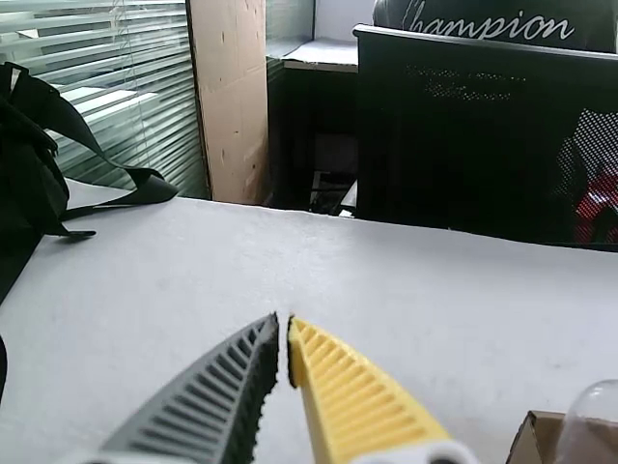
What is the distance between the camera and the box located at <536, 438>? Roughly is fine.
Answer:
22cm.
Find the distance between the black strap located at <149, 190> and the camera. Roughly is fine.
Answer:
51cm.
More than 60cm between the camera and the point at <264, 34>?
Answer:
Yes.
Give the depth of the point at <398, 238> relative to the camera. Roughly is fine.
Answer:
47cm.
